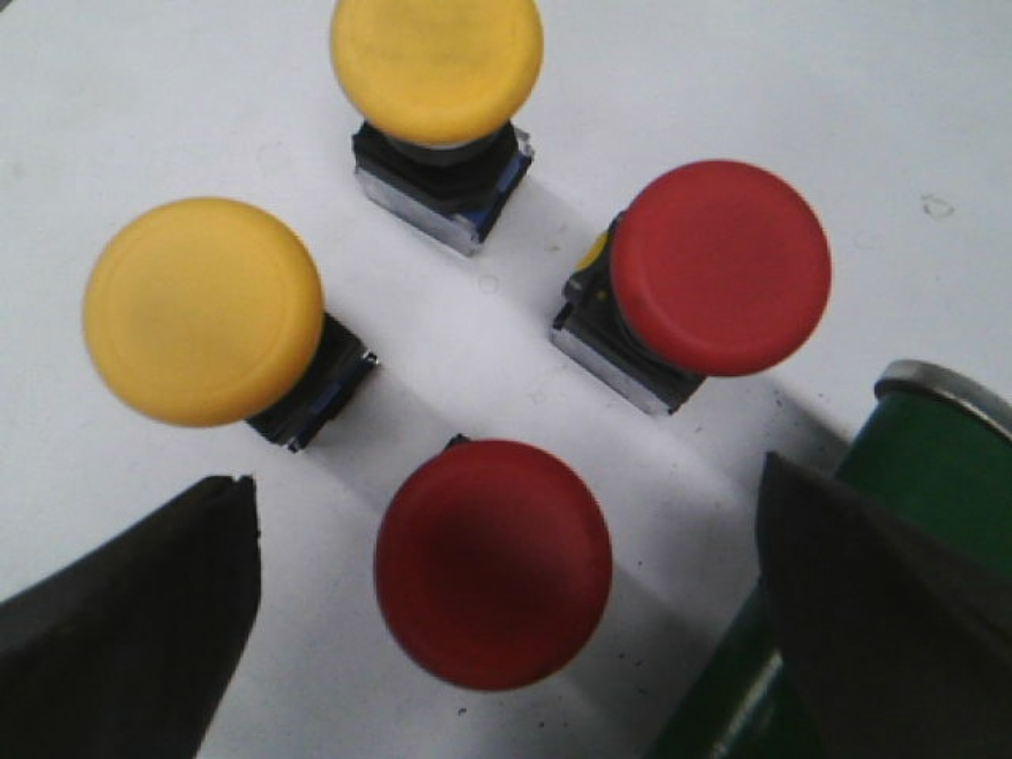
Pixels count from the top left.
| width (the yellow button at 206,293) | 37 mm |
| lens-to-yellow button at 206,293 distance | 126 mm |
